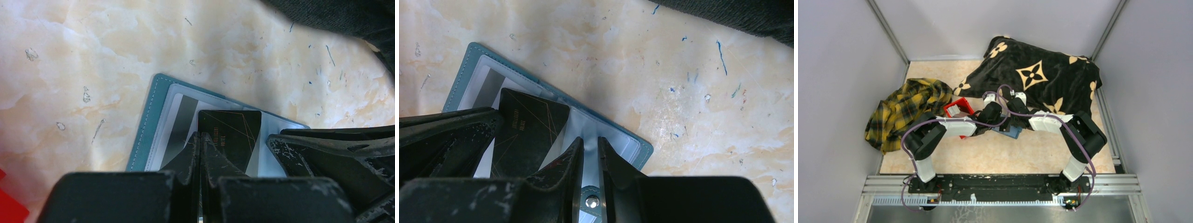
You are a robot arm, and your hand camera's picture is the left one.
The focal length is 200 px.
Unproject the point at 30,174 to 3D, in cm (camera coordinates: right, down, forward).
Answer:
(-10.8, 4.0, 12.6)

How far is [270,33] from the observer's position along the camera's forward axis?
179mm

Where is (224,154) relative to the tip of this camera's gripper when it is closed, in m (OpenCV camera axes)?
(0.019, 0.015, 0.011)

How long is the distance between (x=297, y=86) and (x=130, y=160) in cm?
16.4

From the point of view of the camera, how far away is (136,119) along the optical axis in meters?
0.146

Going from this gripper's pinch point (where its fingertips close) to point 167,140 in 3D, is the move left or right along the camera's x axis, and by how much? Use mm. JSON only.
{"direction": "left", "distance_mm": 26}

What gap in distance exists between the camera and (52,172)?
0.427ft

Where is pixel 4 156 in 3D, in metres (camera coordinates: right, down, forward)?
(-0.120, 0.027, 0.121)

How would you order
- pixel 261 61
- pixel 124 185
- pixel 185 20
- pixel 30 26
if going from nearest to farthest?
pixel 124 185 < pixel 30 26 < pixel 185 20 < pixel 261 61

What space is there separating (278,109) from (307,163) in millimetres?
63

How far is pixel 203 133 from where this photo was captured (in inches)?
5.41

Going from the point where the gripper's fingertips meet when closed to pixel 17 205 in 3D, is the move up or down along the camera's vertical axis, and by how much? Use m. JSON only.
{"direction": "down", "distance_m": 0.039}

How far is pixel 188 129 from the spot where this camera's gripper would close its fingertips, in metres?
0.014

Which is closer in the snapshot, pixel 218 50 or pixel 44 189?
pixel 44 189

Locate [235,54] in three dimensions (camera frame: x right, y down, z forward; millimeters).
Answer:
(29, -48, 169)

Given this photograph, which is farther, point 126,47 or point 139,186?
point 126,47

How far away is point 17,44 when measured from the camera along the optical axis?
0.120 m

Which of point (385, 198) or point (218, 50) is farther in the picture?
point (218, 50)

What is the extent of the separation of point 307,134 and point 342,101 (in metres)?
0.099

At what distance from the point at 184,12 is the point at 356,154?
0.143 meters

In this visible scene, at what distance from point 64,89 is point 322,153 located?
0.555 feet

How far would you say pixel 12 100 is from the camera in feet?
0.397

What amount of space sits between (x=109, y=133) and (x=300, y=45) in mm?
186

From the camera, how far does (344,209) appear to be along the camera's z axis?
0.098 feet

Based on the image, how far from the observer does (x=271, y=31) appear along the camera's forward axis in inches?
7.07

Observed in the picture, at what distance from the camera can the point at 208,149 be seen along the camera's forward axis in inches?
4.16

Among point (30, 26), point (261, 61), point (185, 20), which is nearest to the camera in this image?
point (30, 26)
